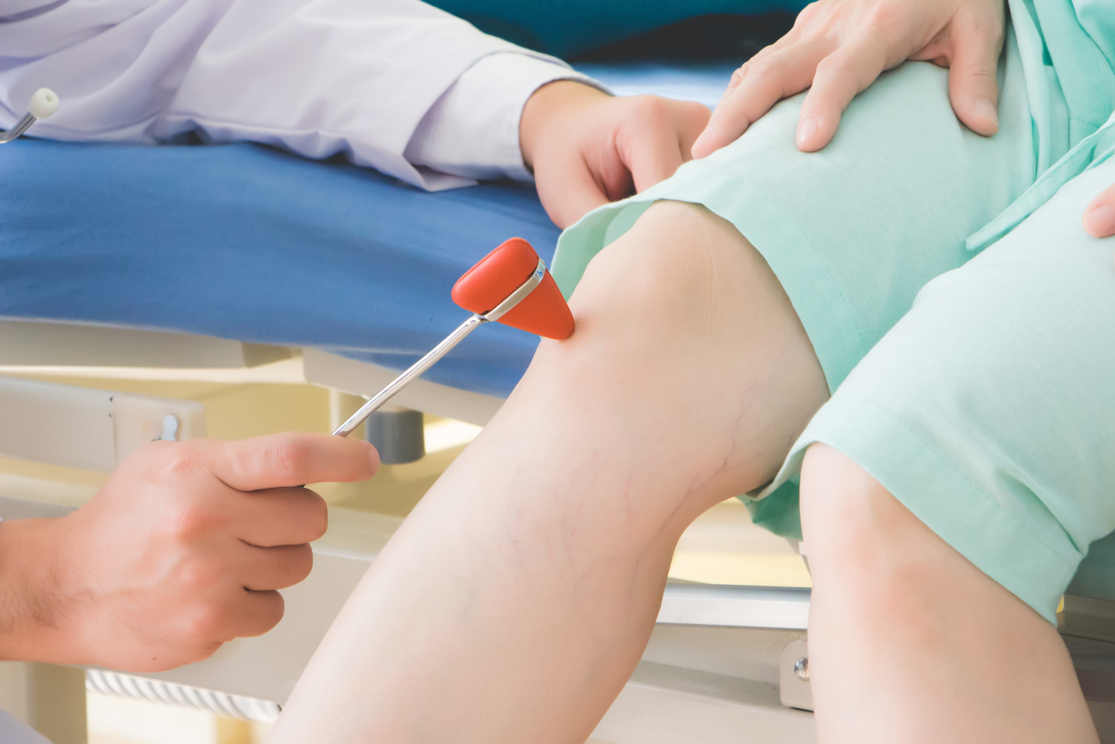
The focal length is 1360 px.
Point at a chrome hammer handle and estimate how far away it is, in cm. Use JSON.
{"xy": [440, 350], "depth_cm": 65.9}
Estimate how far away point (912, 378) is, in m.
0.572
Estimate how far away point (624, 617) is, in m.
0.645
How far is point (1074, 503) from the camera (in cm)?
57.3
